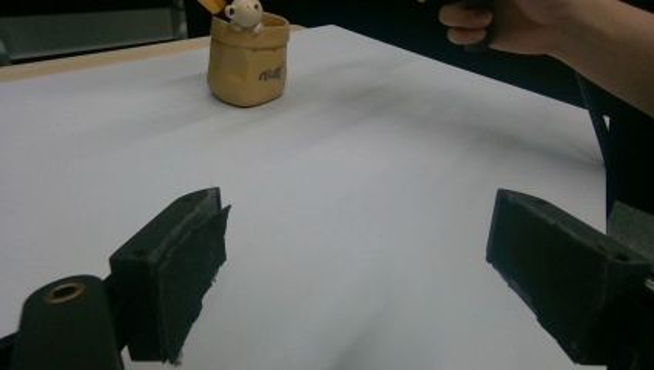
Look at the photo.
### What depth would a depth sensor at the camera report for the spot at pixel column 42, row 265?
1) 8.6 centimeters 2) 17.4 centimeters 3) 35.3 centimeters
2)

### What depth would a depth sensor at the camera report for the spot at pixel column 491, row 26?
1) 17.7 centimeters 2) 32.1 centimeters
2)

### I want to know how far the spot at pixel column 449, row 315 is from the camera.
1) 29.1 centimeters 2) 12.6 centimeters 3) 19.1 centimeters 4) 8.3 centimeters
3)

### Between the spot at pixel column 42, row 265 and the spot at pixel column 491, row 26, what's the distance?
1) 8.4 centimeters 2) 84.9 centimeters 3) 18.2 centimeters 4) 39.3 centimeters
4)

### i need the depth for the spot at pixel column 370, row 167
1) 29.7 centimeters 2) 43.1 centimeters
1)

